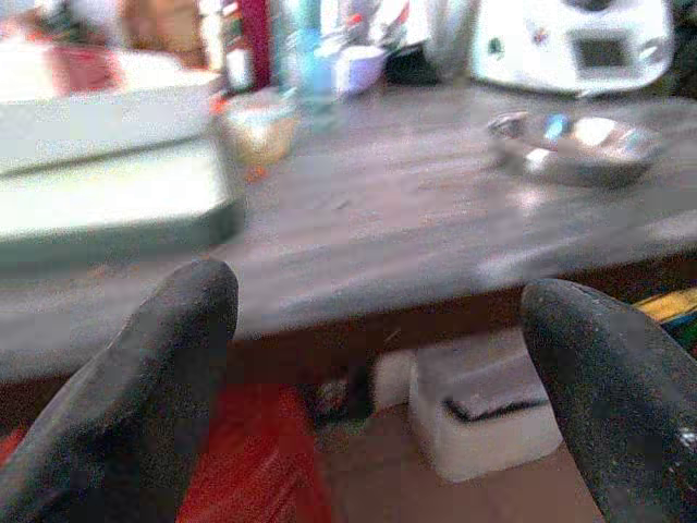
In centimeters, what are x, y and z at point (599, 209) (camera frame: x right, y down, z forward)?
(19.0, -4.1, 34.0)

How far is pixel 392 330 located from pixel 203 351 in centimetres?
19.8

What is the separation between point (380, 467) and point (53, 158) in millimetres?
841

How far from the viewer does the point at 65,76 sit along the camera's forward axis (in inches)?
14.15

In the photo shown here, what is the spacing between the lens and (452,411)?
2.696 ft

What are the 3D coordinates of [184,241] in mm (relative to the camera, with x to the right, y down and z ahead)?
(-105, -13, 276)

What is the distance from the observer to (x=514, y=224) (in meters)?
0.315

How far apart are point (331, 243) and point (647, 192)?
27.7cm

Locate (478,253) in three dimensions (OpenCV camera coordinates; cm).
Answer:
(8.0, -0.6, 28.2)

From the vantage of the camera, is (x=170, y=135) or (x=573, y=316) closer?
(x=573, y=316)

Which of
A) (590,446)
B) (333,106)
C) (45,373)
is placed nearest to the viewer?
(590,446)

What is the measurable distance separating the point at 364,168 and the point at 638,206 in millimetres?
228

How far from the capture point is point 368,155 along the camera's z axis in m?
0.441

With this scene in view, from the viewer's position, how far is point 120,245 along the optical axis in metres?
0.265

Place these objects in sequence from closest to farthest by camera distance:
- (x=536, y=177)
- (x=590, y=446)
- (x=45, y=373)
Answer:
1. (x=590, y=446)
2. (x=45, y=373)
3. (x=536, y=177)

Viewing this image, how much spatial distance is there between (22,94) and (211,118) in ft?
0.482

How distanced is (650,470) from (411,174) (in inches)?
13.84

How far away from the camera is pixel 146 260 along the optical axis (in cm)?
26.5

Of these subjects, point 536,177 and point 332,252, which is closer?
point 332,252

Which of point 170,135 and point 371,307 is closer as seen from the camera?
point 371,307

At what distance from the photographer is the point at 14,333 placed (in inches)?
8.35

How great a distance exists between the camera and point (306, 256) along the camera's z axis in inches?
10.80

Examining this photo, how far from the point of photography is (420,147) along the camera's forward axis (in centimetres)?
46.1
